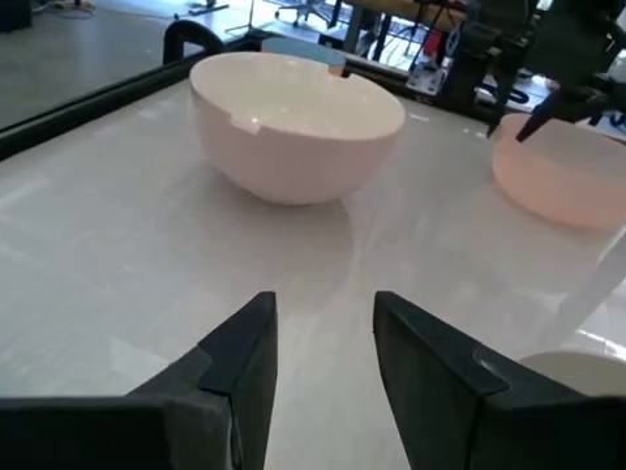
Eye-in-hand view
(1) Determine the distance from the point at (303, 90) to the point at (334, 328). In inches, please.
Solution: Somewhere around 9.8 inches.
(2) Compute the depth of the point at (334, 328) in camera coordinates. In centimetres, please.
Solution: Around 27.6 centimetres.
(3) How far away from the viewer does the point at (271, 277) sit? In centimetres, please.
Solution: I'd estimate 30.0 centimetres.
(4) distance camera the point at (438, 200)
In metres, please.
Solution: Looks like 0.452 metres.
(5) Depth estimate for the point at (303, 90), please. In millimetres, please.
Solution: Somewhere near 419 millimetres.
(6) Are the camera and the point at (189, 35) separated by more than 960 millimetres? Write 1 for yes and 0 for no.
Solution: 0
